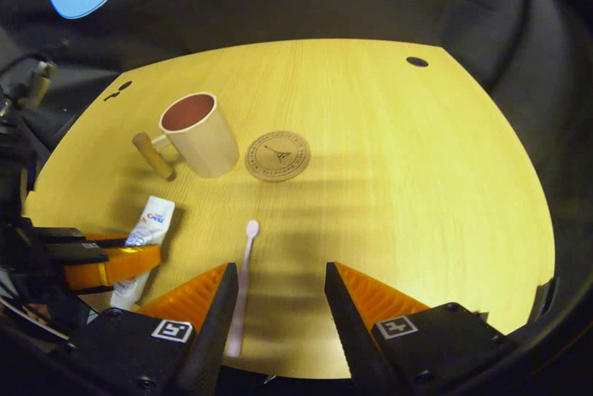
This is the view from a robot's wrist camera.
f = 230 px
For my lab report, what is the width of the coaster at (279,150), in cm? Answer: 8.9 cm
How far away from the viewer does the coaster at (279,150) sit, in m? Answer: 0.324 m
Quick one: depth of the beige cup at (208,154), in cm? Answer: 28.3 cm
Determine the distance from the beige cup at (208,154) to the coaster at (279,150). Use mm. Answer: 99 mm
